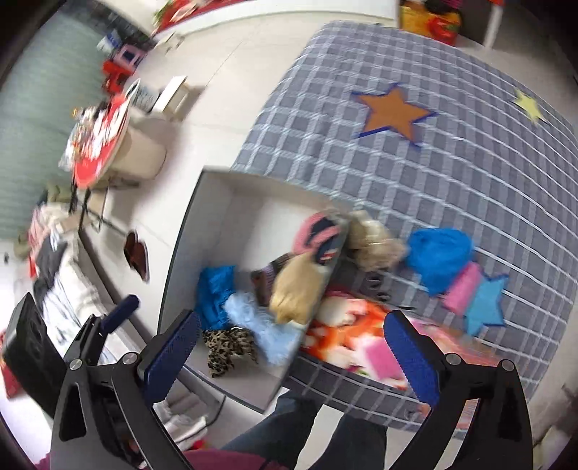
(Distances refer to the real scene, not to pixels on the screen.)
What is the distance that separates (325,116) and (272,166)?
0.413ft

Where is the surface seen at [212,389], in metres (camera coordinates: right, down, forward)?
(-0.436, 0.786, 0.997)

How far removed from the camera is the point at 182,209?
3.631 ft

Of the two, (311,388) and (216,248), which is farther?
(216,248)

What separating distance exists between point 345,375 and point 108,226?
6.084 ft

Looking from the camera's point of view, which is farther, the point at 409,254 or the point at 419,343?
the point at 409,254

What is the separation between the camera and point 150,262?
3.856 feet

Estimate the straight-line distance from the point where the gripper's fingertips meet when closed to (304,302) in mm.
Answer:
131

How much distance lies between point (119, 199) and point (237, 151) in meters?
1.184

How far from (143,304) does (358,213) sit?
146.6cm

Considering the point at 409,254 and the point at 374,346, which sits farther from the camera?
the point at 409,254

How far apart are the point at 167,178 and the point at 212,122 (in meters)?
0.441

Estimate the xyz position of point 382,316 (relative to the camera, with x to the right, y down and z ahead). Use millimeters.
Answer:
(103, 78, 230)

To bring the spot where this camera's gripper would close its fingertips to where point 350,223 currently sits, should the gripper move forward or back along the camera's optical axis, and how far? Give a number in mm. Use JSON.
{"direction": "forward", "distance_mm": 123}

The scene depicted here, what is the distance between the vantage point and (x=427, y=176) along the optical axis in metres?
0.276

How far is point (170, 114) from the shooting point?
1139 millimetres

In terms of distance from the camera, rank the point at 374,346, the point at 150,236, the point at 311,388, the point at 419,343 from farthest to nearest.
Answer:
the point at 150,236
the point at 311,388
the point at 374,346
the point at 419,343

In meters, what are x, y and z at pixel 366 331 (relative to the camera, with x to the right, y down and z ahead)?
(0.086, 0.096, 0.232)

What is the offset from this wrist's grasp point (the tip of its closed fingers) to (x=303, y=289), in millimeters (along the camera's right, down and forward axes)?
(14, 13, 128)

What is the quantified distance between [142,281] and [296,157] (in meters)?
1.347

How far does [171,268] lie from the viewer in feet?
0.918

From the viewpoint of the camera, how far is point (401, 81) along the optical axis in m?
0.287

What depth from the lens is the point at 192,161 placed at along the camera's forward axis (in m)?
1.119

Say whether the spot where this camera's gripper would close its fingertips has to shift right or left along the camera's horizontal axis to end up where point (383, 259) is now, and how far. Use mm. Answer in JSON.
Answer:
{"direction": "right", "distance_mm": 112}

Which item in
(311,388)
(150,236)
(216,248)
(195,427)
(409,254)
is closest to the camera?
(409,254)

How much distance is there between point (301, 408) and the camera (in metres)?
0.452

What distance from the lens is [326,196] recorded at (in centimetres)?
22.8
